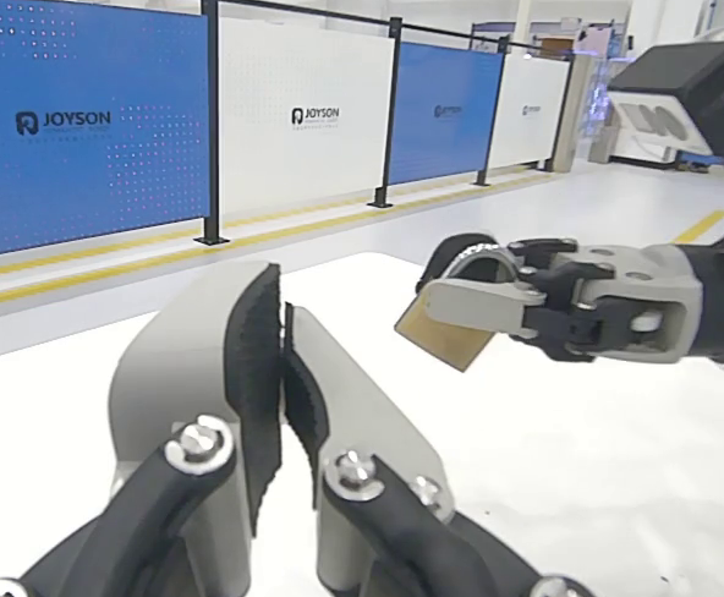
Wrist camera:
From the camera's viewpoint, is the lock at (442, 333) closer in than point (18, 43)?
Yes
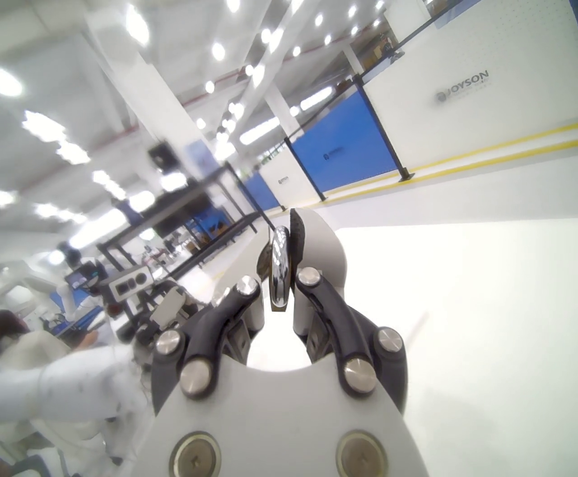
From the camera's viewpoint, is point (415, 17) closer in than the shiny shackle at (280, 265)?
No
